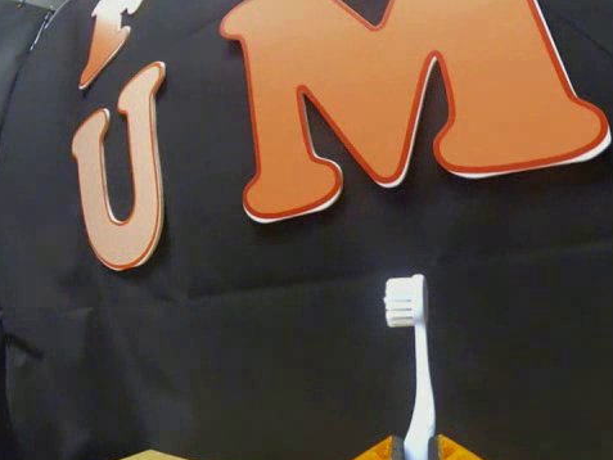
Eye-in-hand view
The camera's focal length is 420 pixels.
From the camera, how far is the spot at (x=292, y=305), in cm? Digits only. 42.9
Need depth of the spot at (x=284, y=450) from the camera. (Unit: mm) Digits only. 469
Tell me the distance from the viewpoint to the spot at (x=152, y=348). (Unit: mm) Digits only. 574
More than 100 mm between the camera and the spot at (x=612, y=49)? Yep.
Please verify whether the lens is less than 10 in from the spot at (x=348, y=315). Nope.
